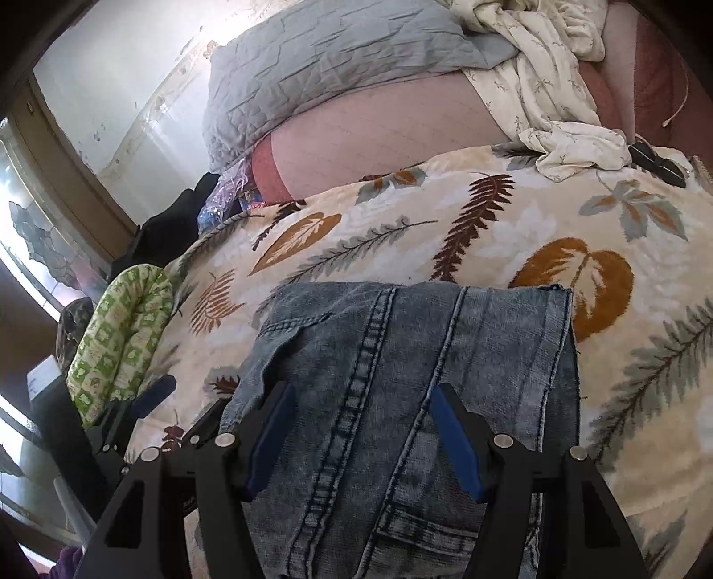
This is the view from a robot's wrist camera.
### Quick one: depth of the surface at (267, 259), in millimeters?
440 mm.

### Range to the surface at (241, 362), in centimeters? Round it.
31 cm.

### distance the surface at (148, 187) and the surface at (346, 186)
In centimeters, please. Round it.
102 cm.

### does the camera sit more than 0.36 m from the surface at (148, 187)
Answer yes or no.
Yes.

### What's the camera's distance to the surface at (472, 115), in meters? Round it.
0.33 m.

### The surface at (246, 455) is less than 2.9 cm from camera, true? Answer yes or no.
No.

